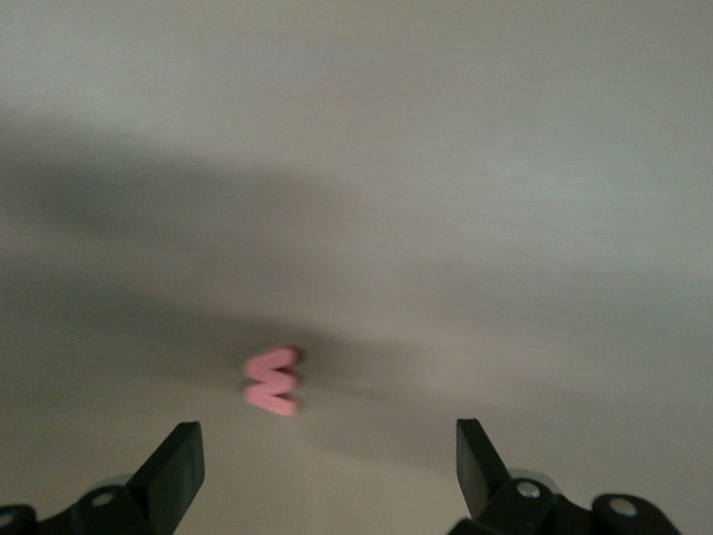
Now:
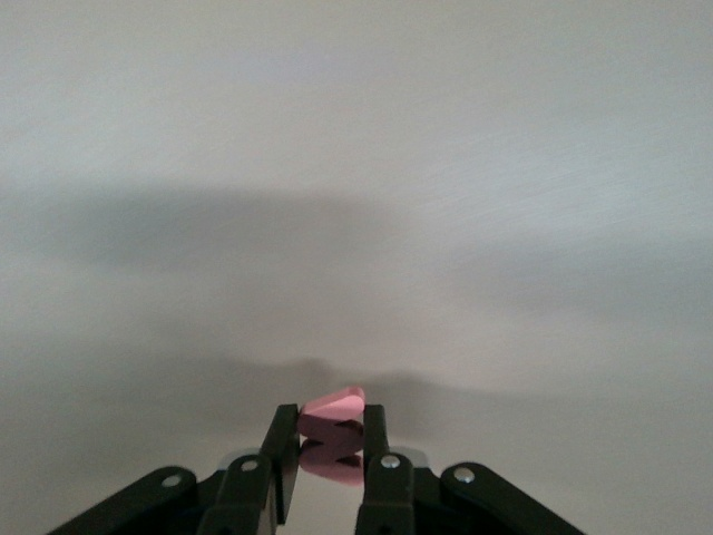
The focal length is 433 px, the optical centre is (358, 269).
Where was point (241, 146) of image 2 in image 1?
[382, 63]
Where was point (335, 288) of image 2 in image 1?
[445, 202]
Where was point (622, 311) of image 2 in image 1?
[681, 254]
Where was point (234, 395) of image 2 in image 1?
[339, 289]
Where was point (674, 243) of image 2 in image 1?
out of view
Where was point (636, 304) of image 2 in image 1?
[694, 250]
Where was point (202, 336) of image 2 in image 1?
[318, 232]
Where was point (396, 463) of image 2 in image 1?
on the gripper
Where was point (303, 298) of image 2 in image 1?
[415, 208]
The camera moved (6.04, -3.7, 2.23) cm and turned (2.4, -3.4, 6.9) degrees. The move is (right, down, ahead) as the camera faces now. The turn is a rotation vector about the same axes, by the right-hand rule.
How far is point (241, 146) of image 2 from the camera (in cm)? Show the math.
In image 1: (382, 63)
Lens distortion: small
Without the rotation = (382, 63) rotated by (-2.4, 3.4, -6.9) degrees = (384, 81)
Parallax in x = 384 - 241 = 143 px
Pixels from centre = 384 - 358 = 26 px
Depth = (focal length * move right - pixels from centre * move ahead) / parallax = (433 * 6.04 - 26 * 2.23) / 143 = (2615.32 - 57.98) / 143 = 2557.34 / 143 = 17.9 cm
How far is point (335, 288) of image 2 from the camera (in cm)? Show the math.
In image 1: (445, 202)
Lens distortion: small
Without the rotation = (445, 202) rotated by (-2.4, 3.4, -6.9) degrees = (464, 208)
Parallax in x = 464 - 335 = 129 px
Pixels from centre = 464 - 358 = 106 px
Depth = (focal length * move right - pixels from centre * move ahead) / parallax = (433 * 6.04 - 106 * 2.23) / 129 = (2615.32 - 236.38) / 129 = 2378.94 / 129 = 18.4 cm
